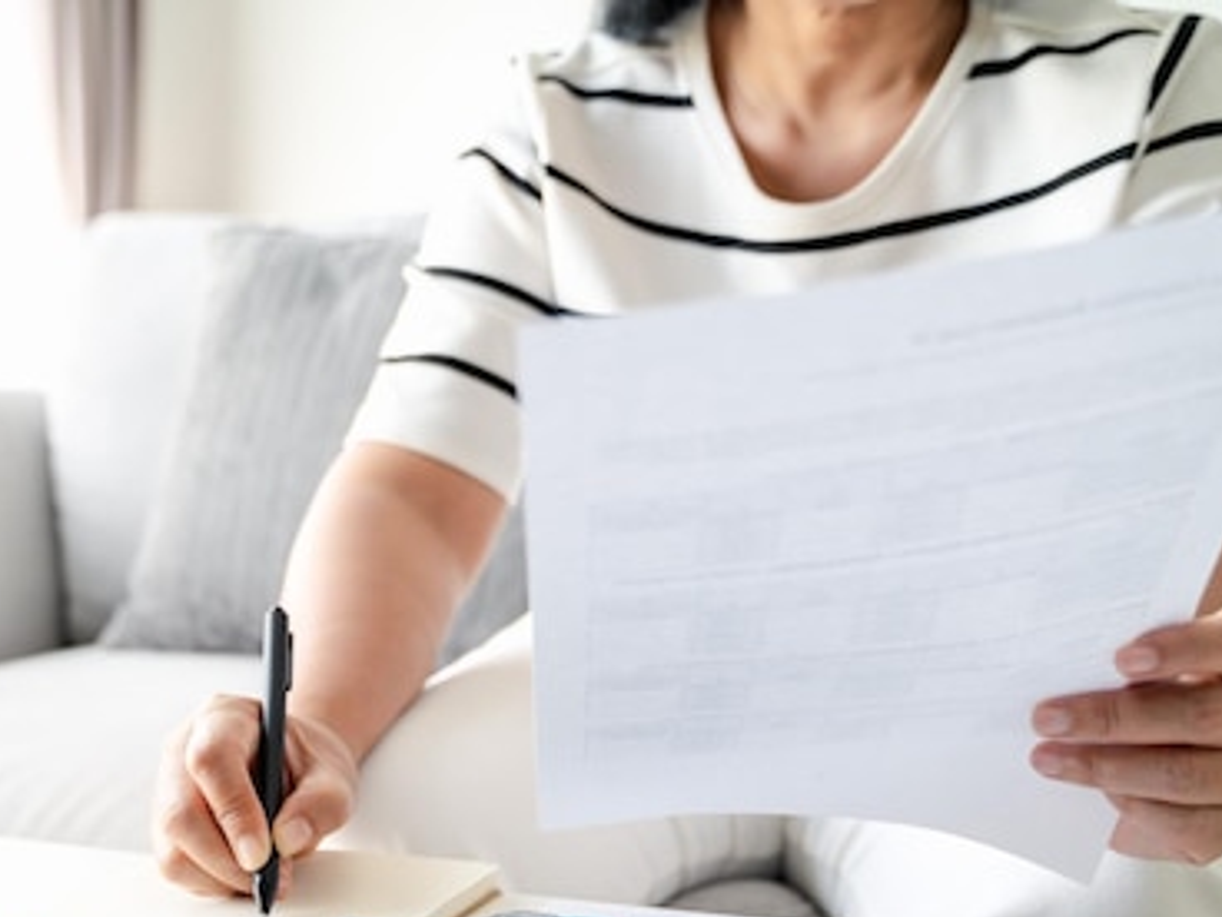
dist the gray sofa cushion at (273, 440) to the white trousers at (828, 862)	0.72 m
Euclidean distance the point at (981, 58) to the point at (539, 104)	0.23 m
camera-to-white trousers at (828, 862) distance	0.99 m
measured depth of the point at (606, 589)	0.65 m
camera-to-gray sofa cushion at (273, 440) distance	1.57 m
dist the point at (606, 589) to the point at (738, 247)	0.45 m
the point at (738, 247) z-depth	1.04 m
